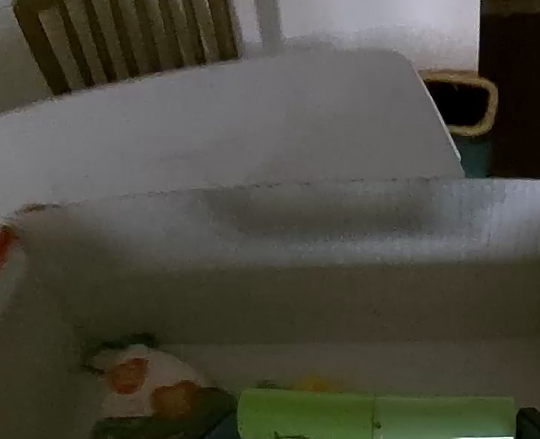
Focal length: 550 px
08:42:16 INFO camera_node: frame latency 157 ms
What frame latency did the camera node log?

The logged frame latency was 157 ms.

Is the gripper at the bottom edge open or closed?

It looks closed

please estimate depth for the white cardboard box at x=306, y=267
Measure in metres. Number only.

0.254

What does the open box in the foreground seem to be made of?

Cardboard

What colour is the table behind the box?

The table is white.

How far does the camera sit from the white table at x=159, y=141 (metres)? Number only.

0.470

